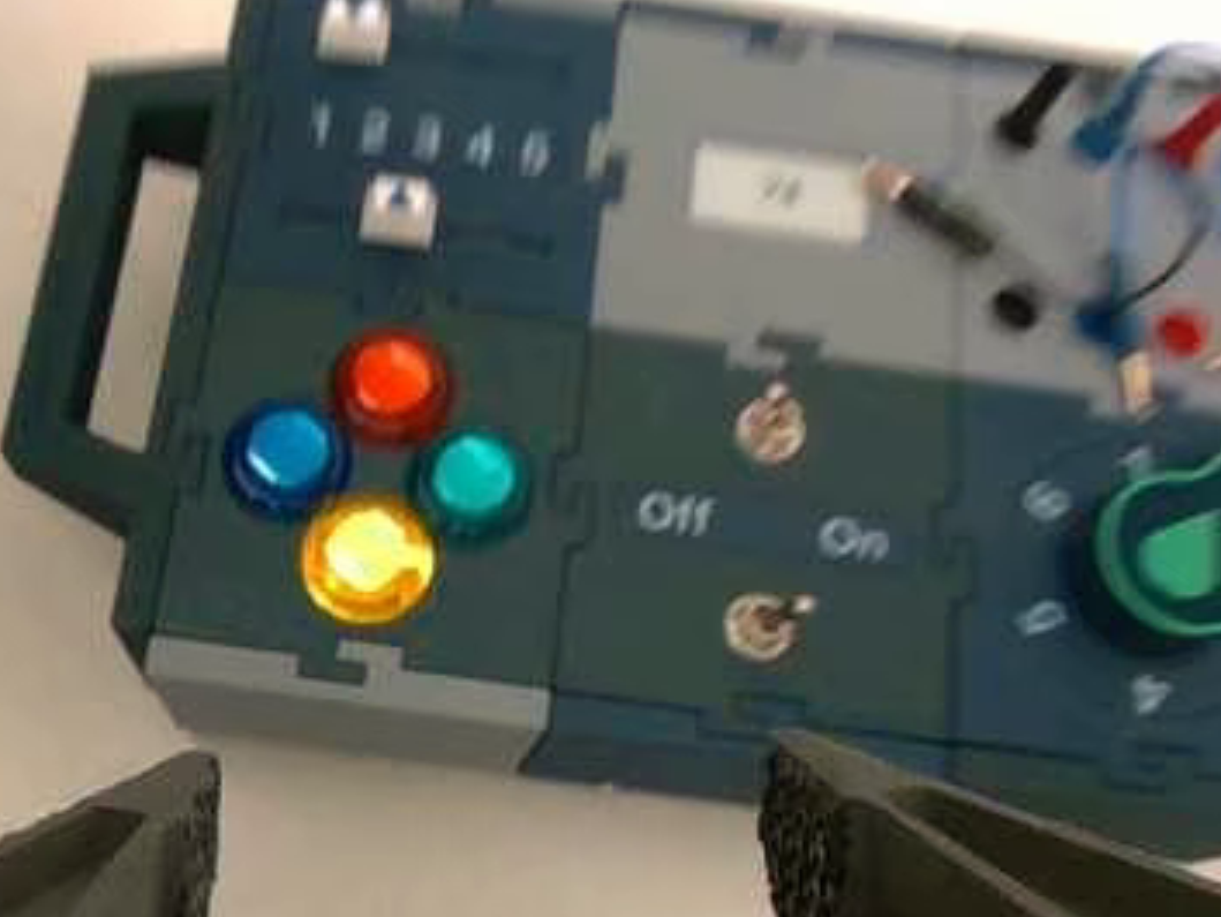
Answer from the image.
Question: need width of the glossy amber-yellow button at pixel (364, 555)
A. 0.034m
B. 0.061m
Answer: A

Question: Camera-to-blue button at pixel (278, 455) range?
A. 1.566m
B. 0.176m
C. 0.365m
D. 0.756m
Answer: C

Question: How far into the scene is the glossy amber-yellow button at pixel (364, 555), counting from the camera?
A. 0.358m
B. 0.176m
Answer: A

